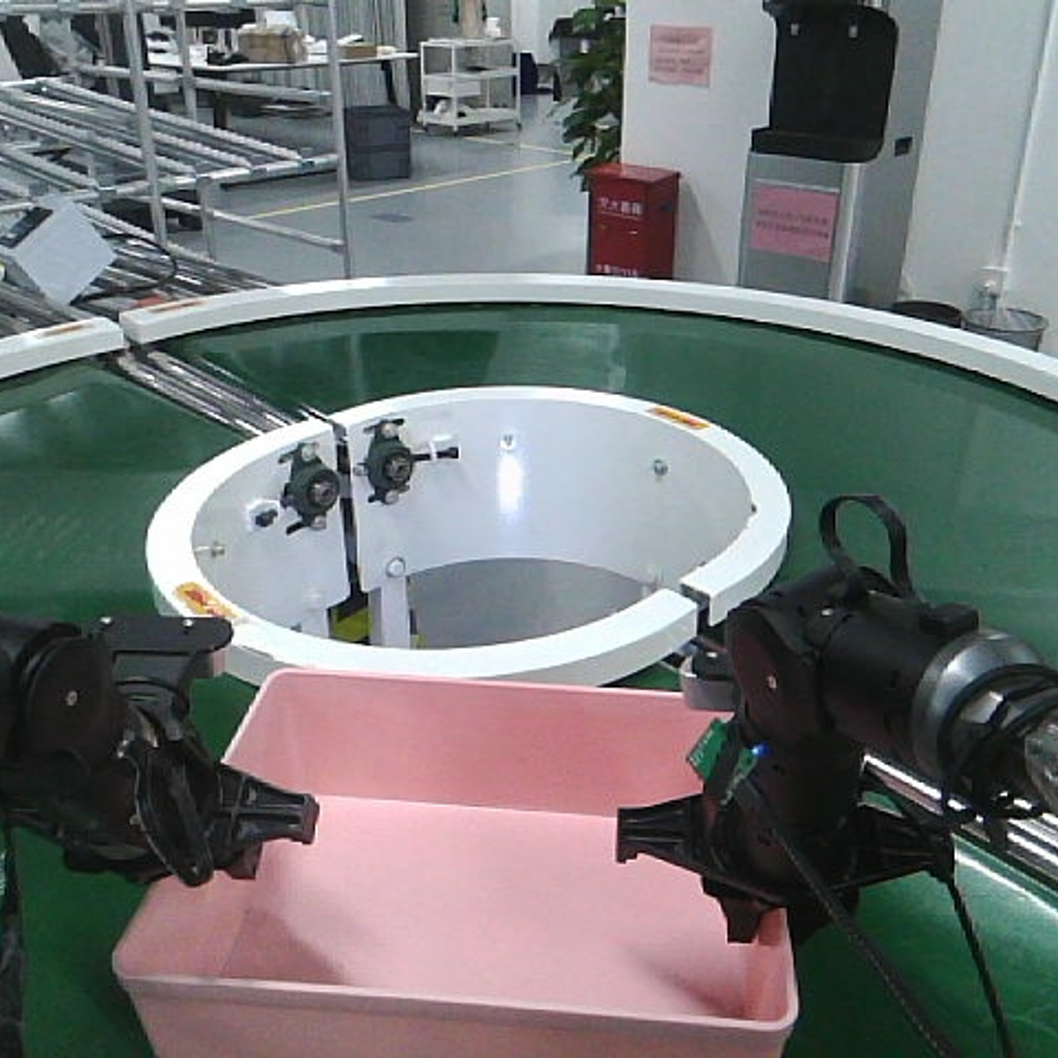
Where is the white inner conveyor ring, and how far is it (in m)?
(437, 536), 1.402 m
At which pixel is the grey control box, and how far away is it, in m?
(58, 239), 1.951 m
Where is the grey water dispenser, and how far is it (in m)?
(832, 192), 3.237 m
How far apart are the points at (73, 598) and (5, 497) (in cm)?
29.2
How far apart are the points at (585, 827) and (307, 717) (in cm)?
20.1
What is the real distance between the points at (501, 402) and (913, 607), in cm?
99.6
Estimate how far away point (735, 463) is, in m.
1.18
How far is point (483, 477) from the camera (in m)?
1.39
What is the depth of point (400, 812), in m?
0.74
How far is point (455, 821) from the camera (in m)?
0.73
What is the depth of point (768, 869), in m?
0.52
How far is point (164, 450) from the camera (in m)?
1.32
